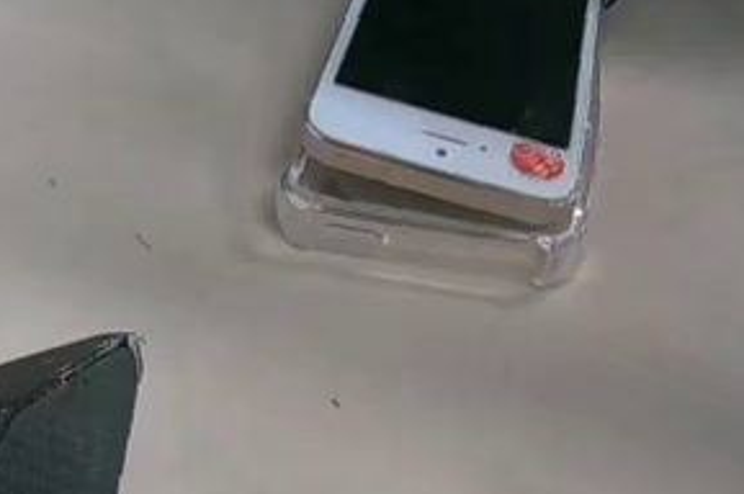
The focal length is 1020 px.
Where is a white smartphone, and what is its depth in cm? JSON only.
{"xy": [456, 93], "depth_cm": 20.4}
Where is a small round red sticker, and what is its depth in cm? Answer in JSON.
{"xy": [536, 163], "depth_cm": 19.1}
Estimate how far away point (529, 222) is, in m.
0.189
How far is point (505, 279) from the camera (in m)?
0.186
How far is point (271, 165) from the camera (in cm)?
20.7
